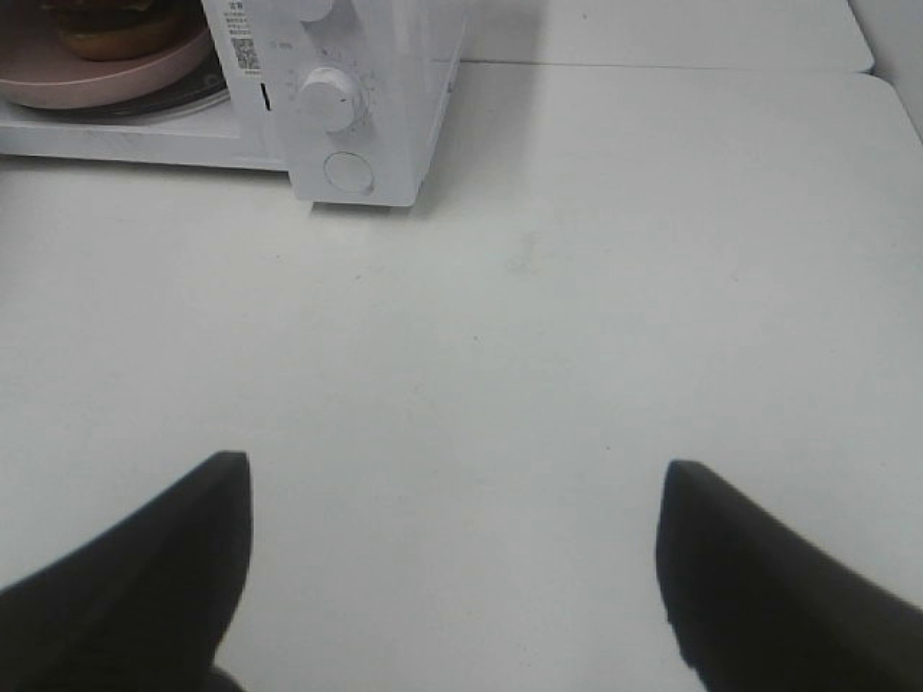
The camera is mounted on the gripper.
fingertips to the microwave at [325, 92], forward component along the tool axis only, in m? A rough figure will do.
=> Approximately 0.37 meters.
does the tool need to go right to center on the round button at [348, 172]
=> no
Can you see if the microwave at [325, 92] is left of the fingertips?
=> yes
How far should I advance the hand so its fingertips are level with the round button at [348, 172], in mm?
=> 417 millimeters forward.
